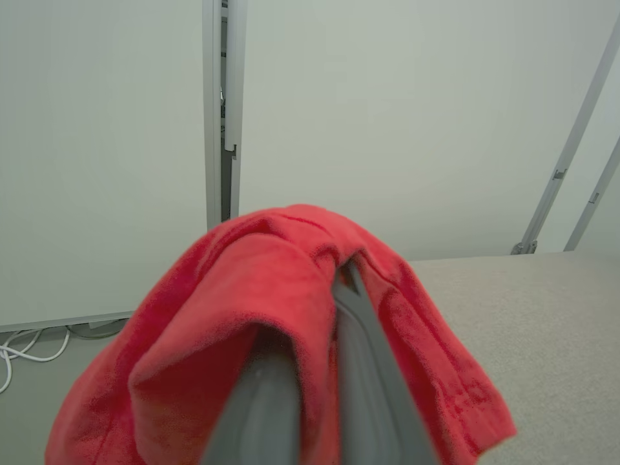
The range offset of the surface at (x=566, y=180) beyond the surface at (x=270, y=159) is 12.3 in.
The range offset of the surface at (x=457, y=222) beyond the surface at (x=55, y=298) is 10.9 in.
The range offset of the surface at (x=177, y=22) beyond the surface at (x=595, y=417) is 8.9 in.
